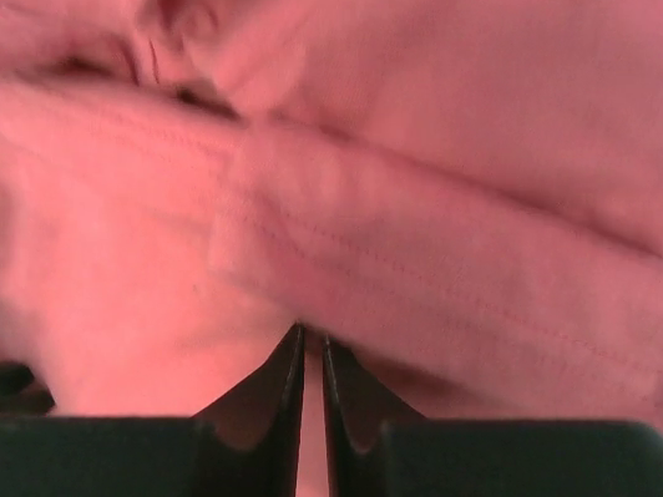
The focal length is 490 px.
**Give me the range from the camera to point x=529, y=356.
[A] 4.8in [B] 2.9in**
[A]

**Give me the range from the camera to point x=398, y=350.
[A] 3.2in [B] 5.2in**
[B]

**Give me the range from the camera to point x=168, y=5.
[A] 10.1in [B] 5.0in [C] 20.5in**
[B]

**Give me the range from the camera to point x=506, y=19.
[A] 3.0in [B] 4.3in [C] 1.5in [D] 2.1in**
[B]

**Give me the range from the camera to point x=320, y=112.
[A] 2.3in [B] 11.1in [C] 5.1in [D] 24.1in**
[C]

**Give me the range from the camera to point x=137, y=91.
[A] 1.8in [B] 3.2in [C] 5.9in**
[C]

